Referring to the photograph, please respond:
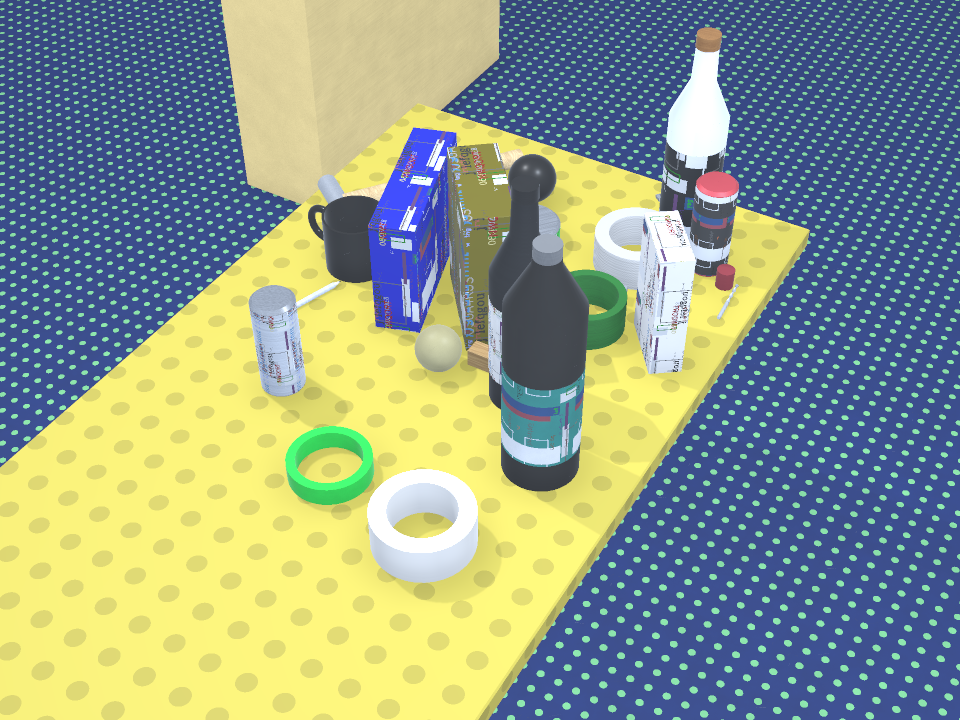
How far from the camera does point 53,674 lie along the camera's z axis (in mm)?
1334

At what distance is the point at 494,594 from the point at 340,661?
0.17 metres

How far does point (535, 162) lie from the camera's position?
1.85 m

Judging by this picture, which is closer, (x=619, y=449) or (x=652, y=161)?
(x=619, y=449)

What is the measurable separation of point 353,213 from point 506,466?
0.46 m

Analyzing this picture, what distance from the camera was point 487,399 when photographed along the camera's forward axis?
63.44 inches

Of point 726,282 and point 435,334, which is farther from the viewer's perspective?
point 726,282

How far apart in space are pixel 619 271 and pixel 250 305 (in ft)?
1.59

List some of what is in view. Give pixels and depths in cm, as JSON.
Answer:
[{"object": "cylinder", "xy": [725, 277], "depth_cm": 174.0}, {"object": "bottle", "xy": [543, 371], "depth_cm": 138.1}]

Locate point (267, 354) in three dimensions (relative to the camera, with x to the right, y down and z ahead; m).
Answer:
(-0.244, -0.006, 1.567)

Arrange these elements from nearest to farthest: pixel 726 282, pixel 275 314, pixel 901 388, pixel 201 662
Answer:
pixel 201 662, pixel 275 314, pixel 726 282, pixel 901 388

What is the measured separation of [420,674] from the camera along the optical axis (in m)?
1.33

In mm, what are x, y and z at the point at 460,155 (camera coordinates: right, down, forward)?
(-23, -244, 1632)

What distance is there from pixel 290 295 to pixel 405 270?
15.7 centimetres

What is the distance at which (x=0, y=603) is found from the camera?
139.7 cm

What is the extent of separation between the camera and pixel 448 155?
1637 mm

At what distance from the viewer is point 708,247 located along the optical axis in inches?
68.45

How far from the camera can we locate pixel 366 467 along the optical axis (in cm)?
150.0
